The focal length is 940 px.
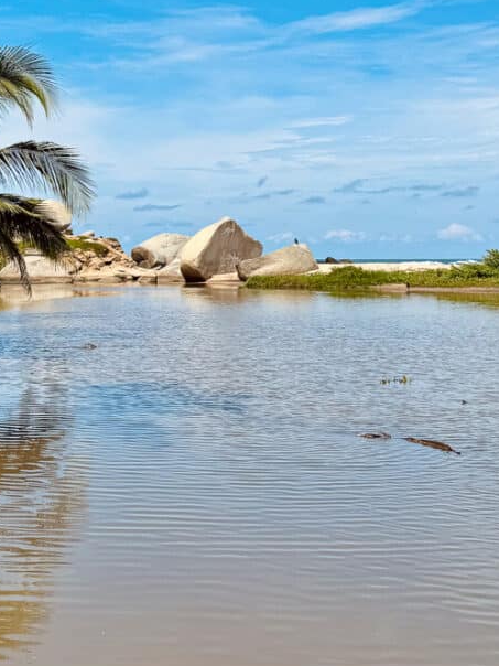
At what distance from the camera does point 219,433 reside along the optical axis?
10.3 metres

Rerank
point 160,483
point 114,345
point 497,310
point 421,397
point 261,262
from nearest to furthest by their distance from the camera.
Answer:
point 160,483, point 421,397, point 114,345, point 497,310, point 261,262

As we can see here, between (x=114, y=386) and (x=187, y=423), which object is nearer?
(x=187, y=423)

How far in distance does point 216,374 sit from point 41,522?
27.1ft

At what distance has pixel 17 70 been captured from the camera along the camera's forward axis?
12.8m

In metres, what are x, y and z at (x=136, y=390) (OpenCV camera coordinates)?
(-1.59, 0.78, 13.33)

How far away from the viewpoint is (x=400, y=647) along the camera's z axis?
4945mm

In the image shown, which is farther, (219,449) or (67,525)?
(219,449)

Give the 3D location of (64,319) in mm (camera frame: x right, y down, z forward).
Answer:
(-5071, -404, 25766)

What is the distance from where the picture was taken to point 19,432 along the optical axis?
33.3ft

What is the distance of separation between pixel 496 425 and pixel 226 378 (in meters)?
4.76

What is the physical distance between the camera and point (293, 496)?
774 centimetres

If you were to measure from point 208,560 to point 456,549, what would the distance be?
5.37ft

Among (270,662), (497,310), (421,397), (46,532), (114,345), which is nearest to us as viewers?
(270,662)

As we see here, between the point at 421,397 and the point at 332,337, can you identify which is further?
the point at 332,337

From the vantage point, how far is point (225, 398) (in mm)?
12694

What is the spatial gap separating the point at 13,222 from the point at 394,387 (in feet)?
20.2

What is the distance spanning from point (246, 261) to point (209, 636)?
40.3 m

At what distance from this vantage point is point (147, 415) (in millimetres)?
11425

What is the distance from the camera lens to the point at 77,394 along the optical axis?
12952 millimetres

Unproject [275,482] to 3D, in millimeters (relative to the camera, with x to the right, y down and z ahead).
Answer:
(209, 1220, 8189)

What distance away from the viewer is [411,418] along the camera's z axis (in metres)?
11.3

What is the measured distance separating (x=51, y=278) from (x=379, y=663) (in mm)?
44314
